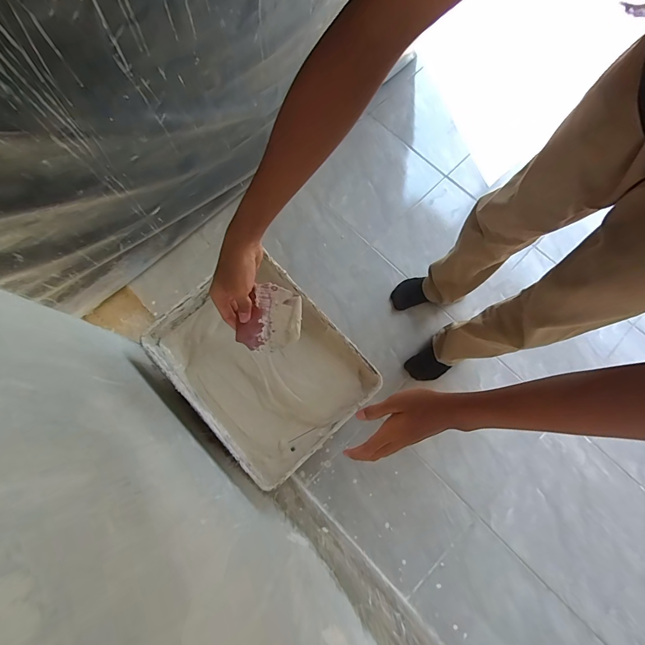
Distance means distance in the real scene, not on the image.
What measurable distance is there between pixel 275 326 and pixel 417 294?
0.764 meters

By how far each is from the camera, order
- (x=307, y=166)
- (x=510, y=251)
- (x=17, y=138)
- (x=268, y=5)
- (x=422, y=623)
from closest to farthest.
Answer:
(x=307, y=166), (x=17, y=138), (x=268, y=5), (x=510, y=251), (x=422, y=623)

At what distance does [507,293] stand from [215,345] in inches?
38.29

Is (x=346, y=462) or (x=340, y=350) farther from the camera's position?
(x=346, y=462)

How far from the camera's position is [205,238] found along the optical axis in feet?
3.985

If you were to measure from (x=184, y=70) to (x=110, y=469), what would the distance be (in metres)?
0.694

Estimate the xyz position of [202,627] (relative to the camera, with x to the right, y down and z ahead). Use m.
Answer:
(-0.095, 0.242, 0.279)

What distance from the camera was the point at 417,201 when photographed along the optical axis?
1251mm

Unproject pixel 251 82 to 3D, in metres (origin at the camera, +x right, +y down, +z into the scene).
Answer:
(-0.165, -0.559, 0.819)

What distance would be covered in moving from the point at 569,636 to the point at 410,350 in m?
0.856

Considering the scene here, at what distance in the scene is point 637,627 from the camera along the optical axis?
0.928m

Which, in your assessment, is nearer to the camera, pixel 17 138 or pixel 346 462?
pixel 17 138

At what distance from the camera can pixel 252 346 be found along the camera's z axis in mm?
495

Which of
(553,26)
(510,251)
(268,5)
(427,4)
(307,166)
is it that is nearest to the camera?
(427,4)

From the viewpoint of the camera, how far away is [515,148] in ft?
5.521

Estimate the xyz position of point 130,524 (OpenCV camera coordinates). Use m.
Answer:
(-0.168, 0.176, 0.308)

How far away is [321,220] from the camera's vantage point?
4.000 feet

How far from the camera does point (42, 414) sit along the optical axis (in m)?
0.325

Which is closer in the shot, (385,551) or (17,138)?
(17,138)

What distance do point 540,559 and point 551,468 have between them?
0.243 metres

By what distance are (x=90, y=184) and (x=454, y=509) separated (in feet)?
3.998

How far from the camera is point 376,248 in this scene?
121.3cm

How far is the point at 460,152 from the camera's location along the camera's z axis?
129.2 cm
